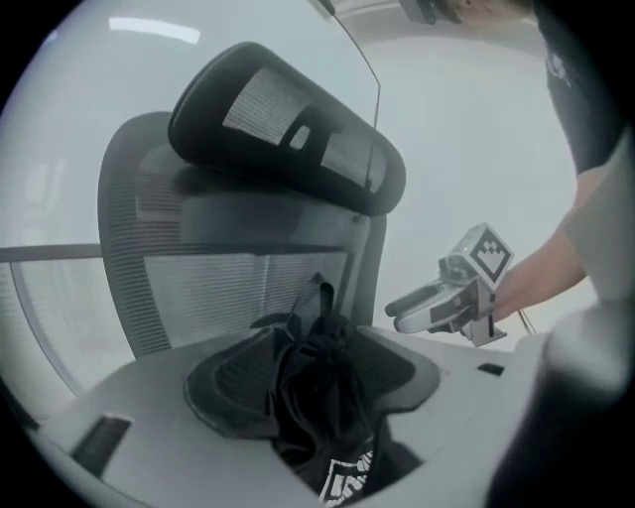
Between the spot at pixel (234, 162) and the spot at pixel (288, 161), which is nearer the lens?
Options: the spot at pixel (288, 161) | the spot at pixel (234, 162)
the spot at pixel (234, 162)
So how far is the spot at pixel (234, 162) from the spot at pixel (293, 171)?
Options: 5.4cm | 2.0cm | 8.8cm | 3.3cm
8.8cm
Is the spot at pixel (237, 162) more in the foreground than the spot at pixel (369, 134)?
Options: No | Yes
Yes
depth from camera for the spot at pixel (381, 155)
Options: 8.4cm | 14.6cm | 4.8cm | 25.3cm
25.3cm
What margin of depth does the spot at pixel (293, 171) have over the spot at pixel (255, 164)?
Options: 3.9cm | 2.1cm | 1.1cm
3.9cm
